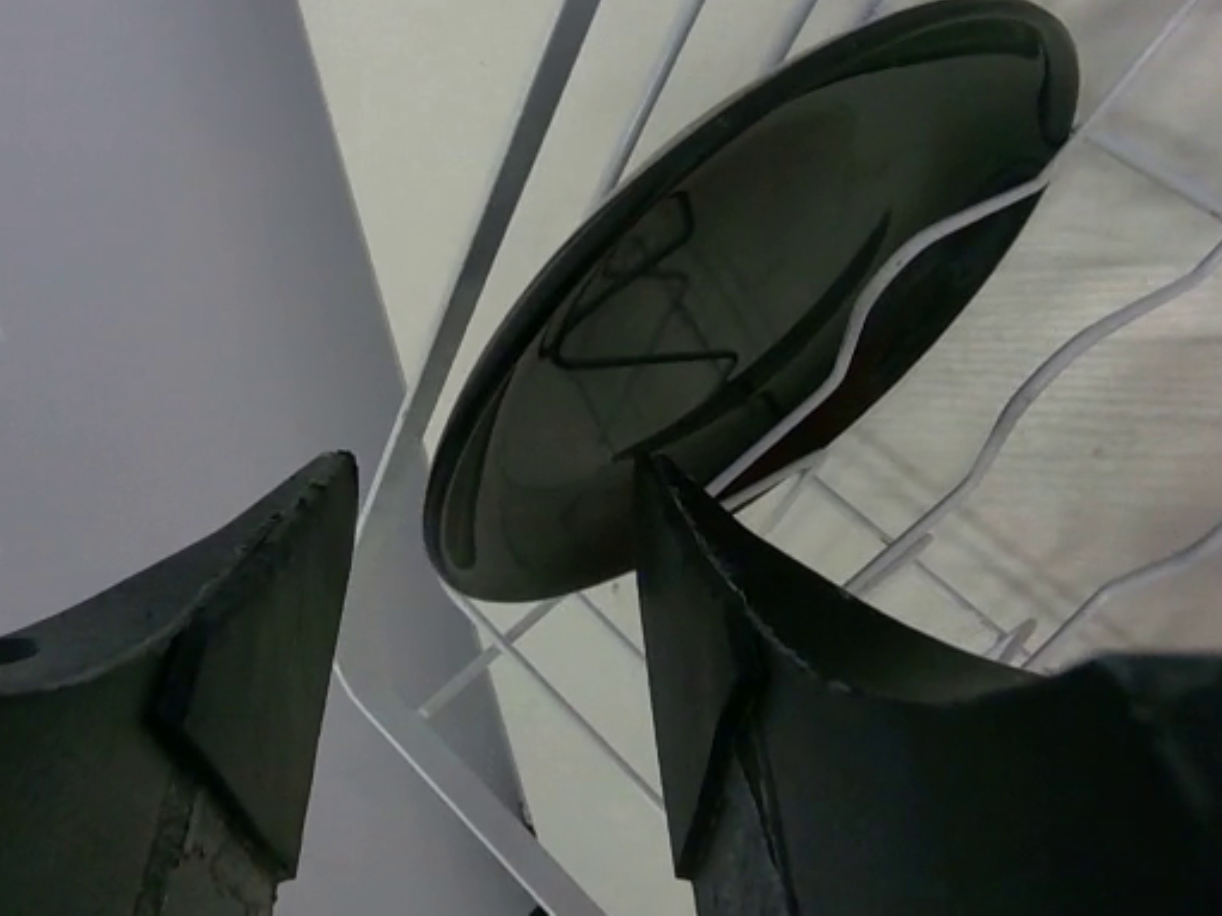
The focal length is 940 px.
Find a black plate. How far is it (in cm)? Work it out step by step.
Pixel: (685, 319)
Edge pixels: (436, 560), (1016, 1)
Apparent size = √((1016 - 436)² + (560 - 1)²) = 806 px
True size ≈ 13.1 cm
Depth = focal length × true size / apparent size = 940 × 13.1 / 806 = 15.3 cm
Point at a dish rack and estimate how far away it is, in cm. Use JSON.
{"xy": [1062, 491], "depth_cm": 23.0}
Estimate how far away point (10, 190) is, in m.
0.30
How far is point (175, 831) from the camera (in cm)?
6.7
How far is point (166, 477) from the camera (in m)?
0.34
